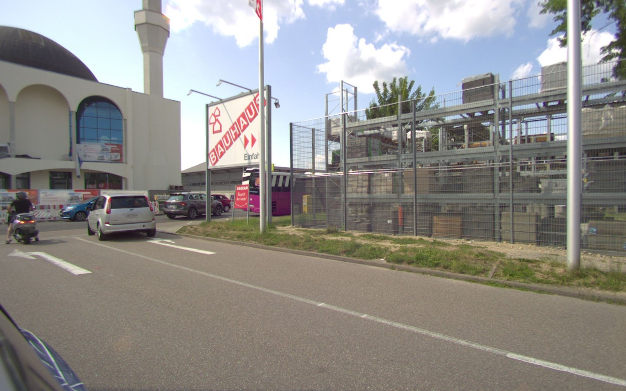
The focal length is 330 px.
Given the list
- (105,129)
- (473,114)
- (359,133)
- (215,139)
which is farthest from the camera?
(105,129)

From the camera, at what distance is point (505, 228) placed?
8.66 m

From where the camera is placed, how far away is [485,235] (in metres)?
9.05

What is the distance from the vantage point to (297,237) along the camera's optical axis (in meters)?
10.1

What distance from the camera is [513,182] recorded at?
8.48 metres

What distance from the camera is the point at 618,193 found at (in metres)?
7.25

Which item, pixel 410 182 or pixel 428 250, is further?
pixel 410 182

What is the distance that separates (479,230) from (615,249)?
108 inches

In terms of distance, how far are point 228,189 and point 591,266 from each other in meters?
43.7

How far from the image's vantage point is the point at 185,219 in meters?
19.9

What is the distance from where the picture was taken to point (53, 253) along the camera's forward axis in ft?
28.1

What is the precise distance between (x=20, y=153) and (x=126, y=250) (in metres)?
26.9

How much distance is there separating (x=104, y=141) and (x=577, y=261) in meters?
36.3

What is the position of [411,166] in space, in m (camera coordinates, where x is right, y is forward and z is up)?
(3.61, 11.39, 0.96)

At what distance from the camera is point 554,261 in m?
6.05

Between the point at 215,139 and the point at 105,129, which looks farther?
the point at 105,129

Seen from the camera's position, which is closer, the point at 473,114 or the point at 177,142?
the point at 473,114

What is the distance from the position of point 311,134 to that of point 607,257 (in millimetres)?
10010

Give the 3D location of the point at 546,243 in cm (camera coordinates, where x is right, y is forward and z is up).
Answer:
(591, 805, -118)

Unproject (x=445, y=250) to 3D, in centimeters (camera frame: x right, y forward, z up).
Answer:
(314, 747, -126)

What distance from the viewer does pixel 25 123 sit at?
1088 inches

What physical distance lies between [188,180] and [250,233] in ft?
147

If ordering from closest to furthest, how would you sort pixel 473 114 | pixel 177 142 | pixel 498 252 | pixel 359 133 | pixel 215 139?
pixel 498 252, pixel 473 114, pixel 359 133, pixel 215 139, pixel 177 142
